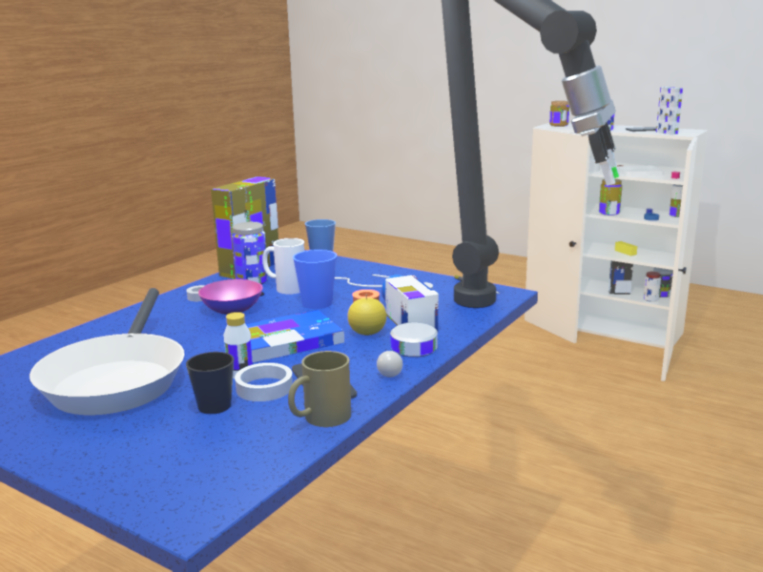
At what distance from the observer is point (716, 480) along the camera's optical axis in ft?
7.520

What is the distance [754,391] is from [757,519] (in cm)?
83.7

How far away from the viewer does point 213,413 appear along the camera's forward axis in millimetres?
1158

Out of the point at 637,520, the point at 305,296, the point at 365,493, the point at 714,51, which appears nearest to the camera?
the point at 305,296

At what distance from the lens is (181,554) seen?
0.853 meters

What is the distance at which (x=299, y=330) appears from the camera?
1.407 m

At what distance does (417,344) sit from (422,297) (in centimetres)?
11.8

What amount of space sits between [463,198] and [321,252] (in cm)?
32.4

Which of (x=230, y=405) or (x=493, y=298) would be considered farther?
(x=493, y=298)

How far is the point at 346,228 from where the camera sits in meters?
5.200

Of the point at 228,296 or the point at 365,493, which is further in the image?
the point at 365,493

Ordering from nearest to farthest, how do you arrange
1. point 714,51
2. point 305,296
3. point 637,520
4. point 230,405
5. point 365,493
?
point 230,405, point 305,296, point 637,520, point 365,493, point 714,51

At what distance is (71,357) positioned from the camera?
1.303 m

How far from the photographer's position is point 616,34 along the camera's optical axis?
3.843 m

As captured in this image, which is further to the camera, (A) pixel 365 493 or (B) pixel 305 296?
(A) pixel 365 493

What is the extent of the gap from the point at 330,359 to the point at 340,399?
0.237ft

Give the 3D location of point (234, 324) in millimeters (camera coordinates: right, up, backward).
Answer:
(-244, -64, -1249)

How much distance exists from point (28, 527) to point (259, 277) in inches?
43.16

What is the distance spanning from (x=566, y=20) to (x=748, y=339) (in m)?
2.509

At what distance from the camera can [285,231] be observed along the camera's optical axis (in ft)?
16.935

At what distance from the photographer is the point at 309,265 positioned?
1.534 m

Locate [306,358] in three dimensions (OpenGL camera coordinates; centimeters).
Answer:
(-11.2, -11.0, -113.1)

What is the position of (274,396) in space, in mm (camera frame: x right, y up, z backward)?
(-171, -175, -1199)
